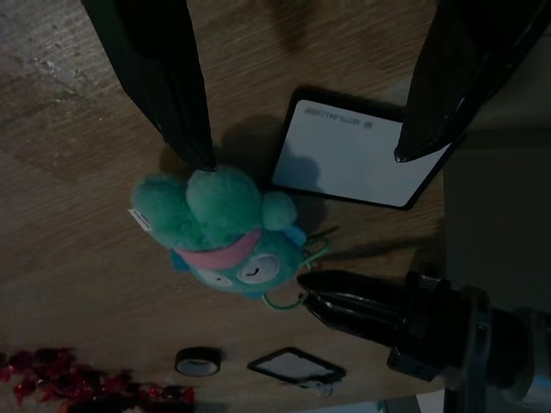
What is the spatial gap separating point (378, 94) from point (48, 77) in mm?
148

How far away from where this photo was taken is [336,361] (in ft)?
1.322

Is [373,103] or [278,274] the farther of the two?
[278,274]

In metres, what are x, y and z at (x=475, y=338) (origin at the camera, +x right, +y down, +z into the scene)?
(0.112, 0.076, 0.194)

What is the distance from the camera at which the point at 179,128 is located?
77mm

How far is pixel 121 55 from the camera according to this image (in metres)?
0.062

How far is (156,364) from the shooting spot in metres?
0.379

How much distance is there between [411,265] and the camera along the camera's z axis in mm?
260

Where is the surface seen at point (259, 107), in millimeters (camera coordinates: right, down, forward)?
(-10, -48, 162)

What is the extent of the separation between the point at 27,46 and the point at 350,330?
0.234 meters

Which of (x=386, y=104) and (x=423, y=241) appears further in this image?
(x=423, y=241)

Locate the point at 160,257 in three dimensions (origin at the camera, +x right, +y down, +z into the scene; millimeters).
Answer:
(-86, 36, 242)

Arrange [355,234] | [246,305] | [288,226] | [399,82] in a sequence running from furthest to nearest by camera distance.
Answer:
[246,305]
[355,234]
[288,226]
[399,82]

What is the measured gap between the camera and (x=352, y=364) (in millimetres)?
411

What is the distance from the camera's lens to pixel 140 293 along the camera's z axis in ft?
0.901

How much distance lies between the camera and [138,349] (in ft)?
1.148

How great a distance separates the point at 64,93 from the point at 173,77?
0.117m

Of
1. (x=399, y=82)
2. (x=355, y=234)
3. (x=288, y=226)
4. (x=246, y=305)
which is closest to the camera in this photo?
(x=399, y=82)

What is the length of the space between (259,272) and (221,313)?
5.40 inches

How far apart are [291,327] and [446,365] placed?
16.3cm

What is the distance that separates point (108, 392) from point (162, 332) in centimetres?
15.9

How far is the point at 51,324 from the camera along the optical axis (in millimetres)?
301

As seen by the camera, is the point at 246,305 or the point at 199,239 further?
the point at 246,305
